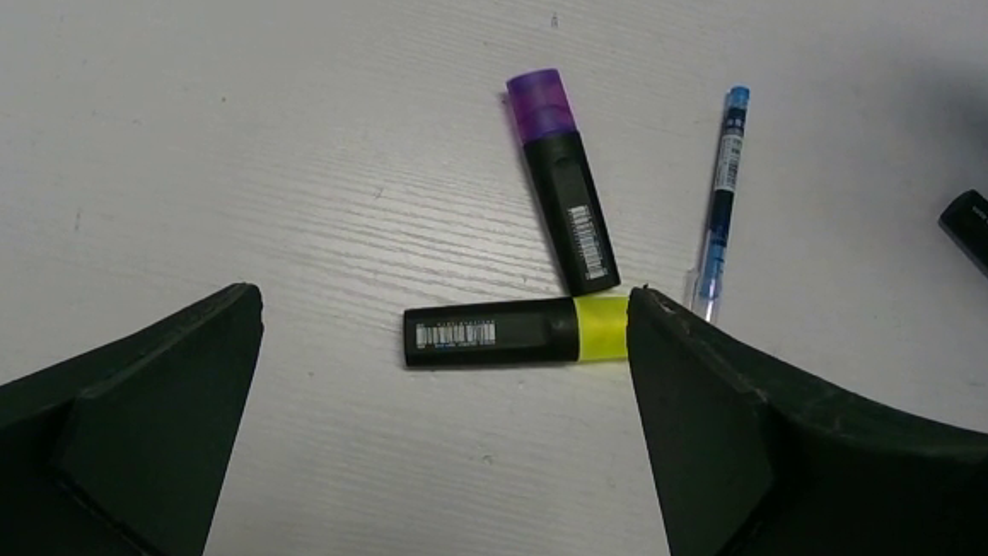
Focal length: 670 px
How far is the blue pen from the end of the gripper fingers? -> 19.5 cm
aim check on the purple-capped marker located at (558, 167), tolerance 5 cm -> No
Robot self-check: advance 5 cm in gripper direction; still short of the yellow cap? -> Yes
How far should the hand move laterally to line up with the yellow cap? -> Right: 6.3 cm
